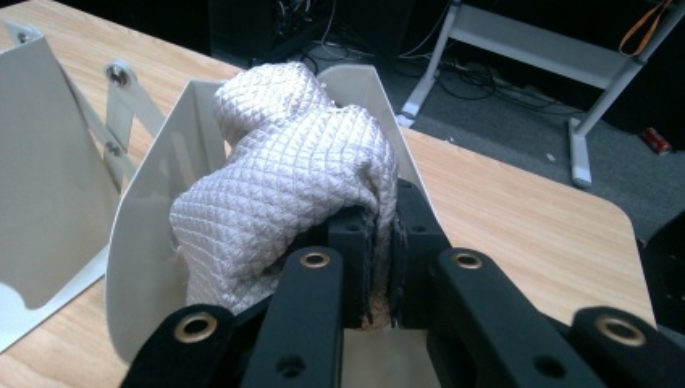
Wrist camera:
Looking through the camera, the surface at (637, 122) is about 167.8 centimeters away.
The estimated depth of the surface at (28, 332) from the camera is 21.5 centimeters.
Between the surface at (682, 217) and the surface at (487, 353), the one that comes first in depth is the surface at (487, 353).
